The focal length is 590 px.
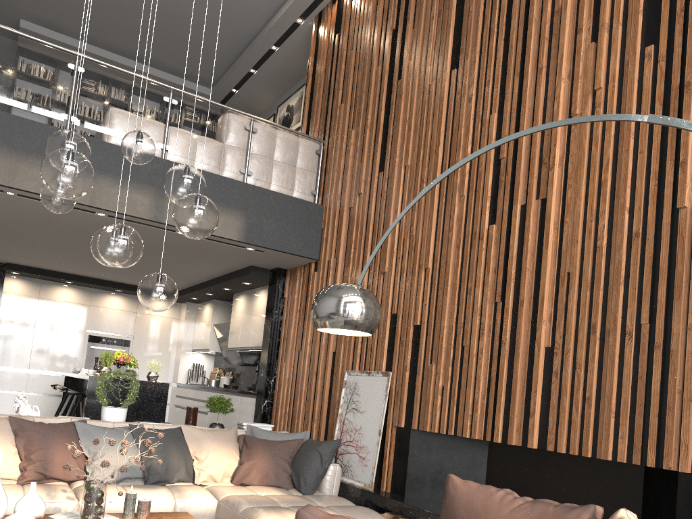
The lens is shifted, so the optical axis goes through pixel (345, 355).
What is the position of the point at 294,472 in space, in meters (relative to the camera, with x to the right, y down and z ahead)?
(-0.43, 0.99, 5.03)

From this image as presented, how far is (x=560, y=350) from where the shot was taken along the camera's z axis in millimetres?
3585

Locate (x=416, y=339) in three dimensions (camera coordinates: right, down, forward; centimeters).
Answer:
(57, -13, 481)

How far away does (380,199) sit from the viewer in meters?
5.52

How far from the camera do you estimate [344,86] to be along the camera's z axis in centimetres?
641

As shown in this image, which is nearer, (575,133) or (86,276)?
(575,133)

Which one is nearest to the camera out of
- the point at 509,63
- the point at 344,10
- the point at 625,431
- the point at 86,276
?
the point at 625,431

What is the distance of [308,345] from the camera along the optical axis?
6365 millimetres

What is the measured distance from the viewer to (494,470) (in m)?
4.52

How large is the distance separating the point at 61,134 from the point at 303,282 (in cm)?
378

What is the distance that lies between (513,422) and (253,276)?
14.1ft

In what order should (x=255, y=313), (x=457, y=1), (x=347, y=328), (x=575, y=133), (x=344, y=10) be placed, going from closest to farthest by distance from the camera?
(x=347, y=328) < (x=575, y=133) < (x=457, y=1) < (x=344, y=10) < (x=255, y=313)

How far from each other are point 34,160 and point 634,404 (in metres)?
4.92

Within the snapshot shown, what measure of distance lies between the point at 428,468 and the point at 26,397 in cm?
332

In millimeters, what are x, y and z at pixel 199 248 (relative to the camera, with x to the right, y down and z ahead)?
(-1597, -1167, 6425)

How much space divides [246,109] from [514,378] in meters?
7.76

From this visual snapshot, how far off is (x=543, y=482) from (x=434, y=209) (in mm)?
2264

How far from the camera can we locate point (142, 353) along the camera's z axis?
32.8 feet

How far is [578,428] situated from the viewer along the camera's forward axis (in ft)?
11.2

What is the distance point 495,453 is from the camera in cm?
454

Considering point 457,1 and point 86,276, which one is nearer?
point 457,1

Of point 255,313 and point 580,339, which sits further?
point 255,313

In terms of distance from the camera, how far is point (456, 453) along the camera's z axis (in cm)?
466
